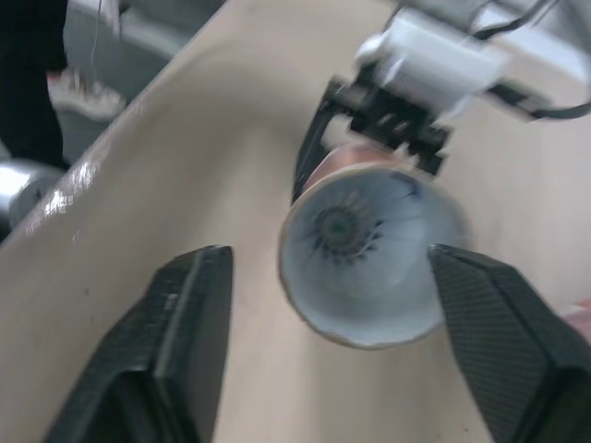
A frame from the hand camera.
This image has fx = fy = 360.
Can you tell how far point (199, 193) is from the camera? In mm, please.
226 mm.
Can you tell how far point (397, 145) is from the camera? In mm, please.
185 mm.
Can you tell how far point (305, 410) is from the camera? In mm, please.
181 mm.
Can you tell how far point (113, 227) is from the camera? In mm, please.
197 mm.
